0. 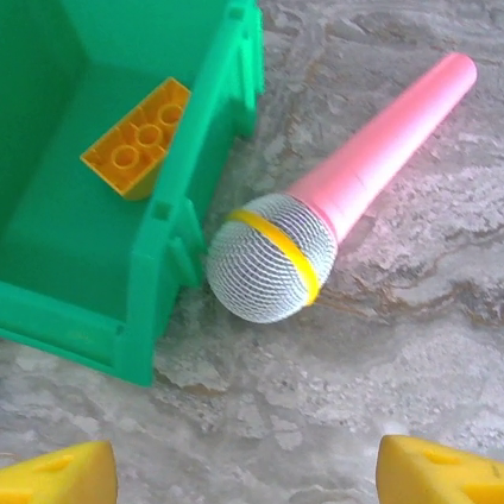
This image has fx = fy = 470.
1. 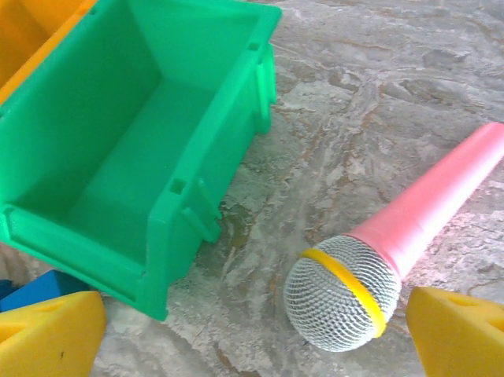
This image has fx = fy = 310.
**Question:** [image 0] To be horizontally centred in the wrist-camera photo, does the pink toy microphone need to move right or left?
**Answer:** left

